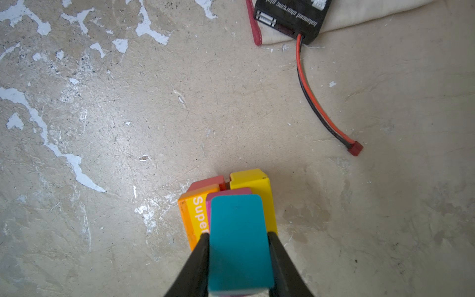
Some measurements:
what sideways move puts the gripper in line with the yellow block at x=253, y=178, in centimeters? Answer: 1.3 centimeters to the right
